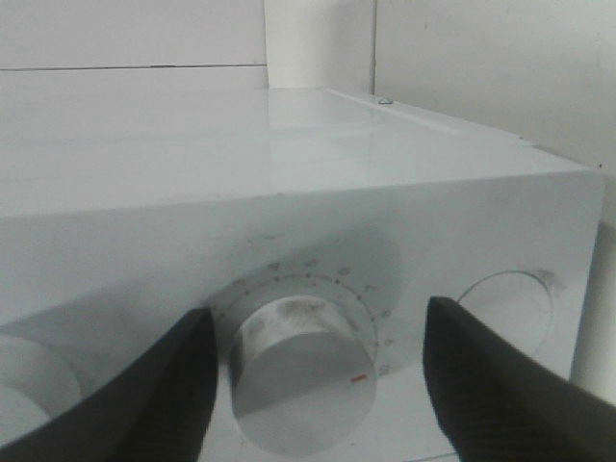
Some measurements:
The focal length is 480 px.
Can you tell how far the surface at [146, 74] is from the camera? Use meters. 0.799 m
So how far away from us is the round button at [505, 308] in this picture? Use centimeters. 13.8 cm
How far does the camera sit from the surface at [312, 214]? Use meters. 0.118 m
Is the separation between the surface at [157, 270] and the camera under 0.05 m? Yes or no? no
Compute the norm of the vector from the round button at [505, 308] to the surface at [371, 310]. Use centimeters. 4.0 cm
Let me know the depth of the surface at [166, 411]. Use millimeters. 74 mm
